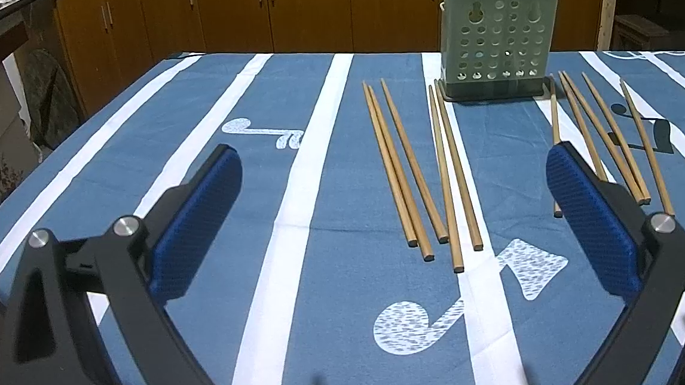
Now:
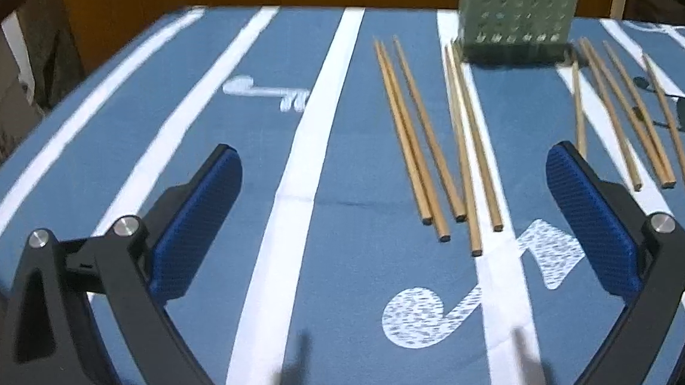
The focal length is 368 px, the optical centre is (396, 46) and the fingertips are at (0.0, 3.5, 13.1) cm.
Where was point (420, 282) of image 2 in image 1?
[407, 296]
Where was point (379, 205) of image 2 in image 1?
[368, 231]
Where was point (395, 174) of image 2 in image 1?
[383, 203]
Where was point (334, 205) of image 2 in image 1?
[327, 231]
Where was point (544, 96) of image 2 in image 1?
[523, 128]
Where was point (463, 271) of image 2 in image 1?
[446, 286]
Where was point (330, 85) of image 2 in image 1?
[322, 125]
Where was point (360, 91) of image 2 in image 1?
[350, 130]
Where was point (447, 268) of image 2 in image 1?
[432, 284]
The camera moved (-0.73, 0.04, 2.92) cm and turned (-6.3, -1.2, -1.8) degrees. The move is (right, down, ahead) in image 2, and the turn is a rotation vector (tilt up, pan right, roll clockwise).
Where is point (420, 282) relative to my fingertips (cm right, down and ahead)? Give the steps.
Same point in image 1: (407, 296)
Lens distortion: too large to triangulate
Depth ≈ 17.9 cm
Right of the camera ≈ 1.3 cm
Down from the camera ≈ 13.5 cm
Offset = (right, down, depth) − fingertips = (1.3, 13.5, 17.9) − (0.0, 3.5, 13.1) = (1.3, 10.0, 4.8) cm
Would closing now pinch that exact spot? no
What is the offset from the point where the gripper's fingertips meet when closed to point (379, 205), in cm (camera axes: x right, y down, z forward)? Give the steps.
Same point in image 1: (368, 231)
Lens distortion: too large to triangulate
Depth ≈ 23.2 cm
Right of the camera ≈ -1.2 cm
Down from the camera ≈ 10.8 cm
Offset = (right, down, depth) − fingertips = (-1.2, 10.8, 23.2) − (0.0, 3.5, 13.1) = (-1.2, 7.3, 10.1) cm
Would closing now pinch that exact spot? no
